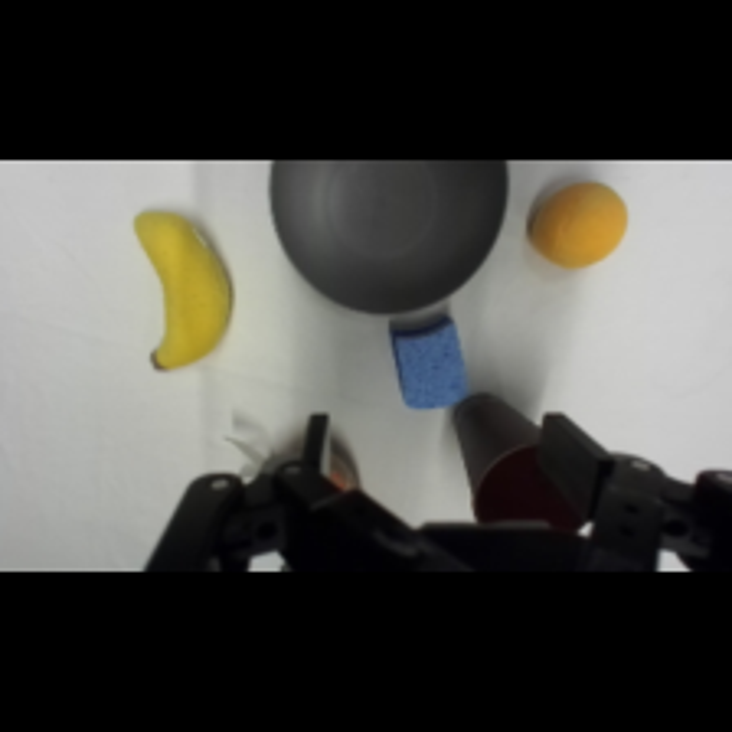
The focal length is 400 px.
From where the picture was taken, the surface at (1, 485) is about 43.1 cm away.
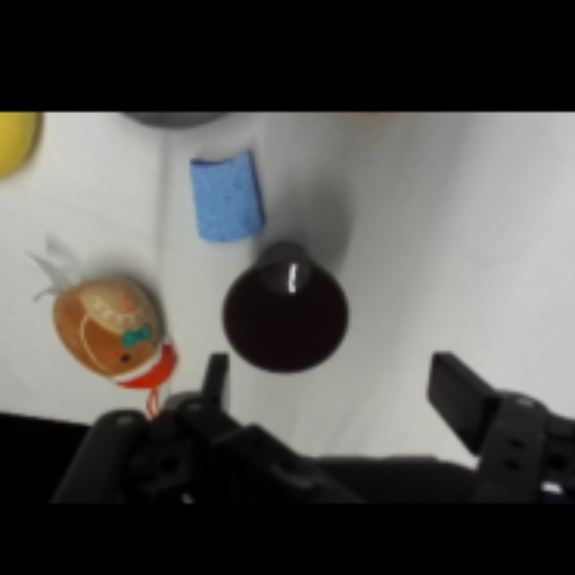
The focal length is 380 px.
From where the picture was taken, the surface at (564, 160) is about 36.9 cm away.
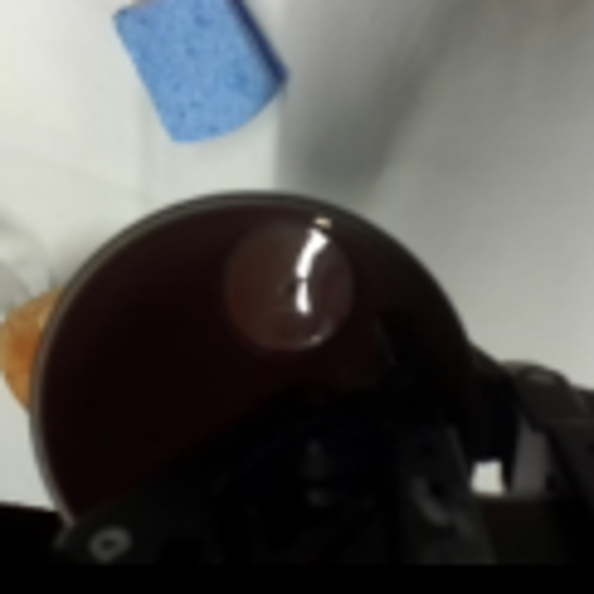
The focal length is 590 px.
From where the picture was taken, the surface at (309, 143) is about 32.6 cm away.
